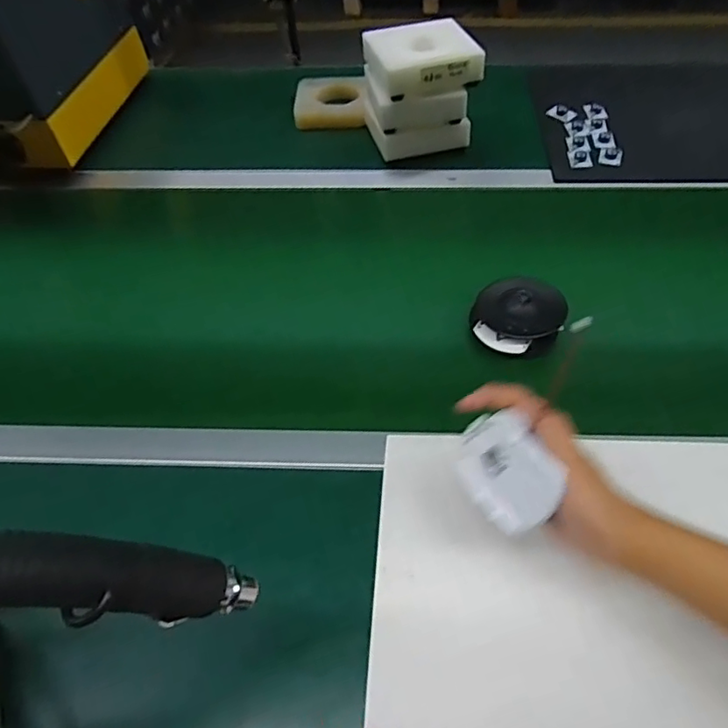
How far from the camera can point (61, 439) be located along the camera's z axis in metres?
0.584

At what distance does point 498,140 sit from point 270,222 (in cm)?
49.6

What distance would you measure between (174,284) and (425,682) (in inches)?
37.97

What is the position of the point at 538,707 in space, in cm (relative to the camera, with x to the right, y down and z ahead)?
(14.3, 28.1, 45.2)

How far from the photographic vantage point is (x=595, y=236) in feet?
2.665

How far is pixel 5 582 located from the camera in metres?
0.223

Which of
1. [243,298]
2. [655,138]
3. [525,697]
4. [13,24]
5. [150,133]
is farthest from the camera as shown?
[243,298]

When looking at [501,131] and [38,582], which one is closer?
[38,582]

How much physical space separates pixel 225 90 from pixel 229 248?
298mm

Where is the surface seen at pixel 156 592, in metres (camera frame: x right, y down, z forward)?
(-0.096, 0.106, 0.269)

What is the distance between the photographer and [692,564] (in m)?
0.350

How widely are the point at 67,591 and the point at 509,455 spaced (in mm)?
272

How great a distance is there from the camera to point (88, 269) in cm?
111.3

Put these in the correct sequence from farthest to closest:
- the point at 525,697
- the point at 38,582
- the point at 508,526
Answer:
the point at 525,697 > the point at 508,526 > the point at 38,582

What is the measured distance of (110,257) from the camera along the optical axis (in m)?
1.121

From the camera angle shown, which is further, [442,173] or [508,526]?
[442,173]

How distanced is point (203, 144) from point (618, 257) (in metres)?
0.691

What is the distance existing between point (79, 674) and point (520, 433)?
0.393 m

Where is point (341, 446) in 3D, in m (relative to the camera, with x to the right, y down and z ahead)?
(-0.021, 0.080, 0.555)

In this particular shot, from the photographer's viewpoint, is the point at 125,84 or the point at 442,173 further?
the point at 125,84

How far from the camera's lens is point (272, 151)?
37.91 inches

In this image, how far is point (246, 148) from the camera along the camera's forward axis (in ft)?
3.153

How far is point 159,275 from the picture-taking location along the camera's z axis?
46.58 inches
